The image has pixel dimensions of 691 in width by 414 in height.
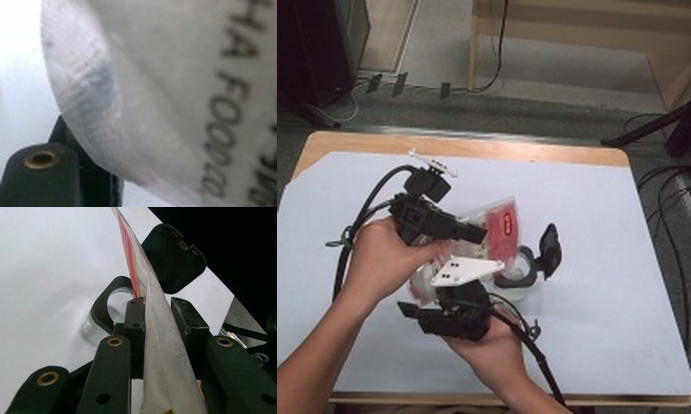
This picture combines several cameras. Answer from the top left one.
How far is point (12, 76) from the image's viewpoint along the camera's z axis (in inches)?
11.47

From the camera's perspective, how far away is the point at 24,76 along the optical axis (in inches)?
11.35

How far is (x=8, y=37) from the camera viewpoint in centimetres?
31.4

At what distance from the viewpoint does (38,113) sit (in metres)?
0.27

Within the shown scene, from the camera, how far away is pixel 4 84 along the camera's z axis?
0.949 ft

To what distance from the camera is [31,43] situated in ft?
1.00
